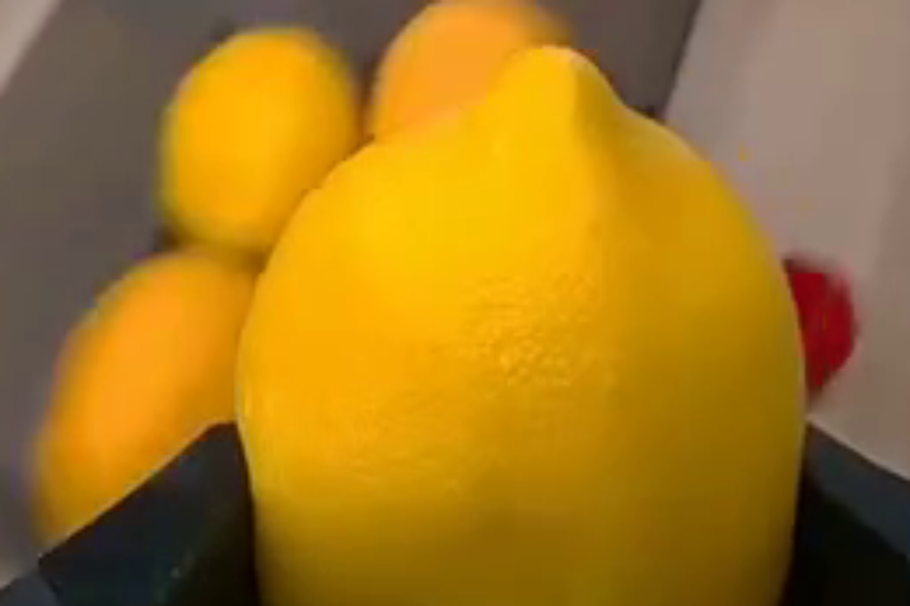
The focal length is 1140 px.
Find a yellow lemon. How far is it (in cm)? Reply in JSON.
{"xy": [523, 390], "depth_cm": 7.9}
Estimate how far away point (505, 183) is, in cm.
8.4
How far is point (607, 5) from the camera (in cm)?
29.1
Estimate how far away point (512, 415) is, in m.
0.079
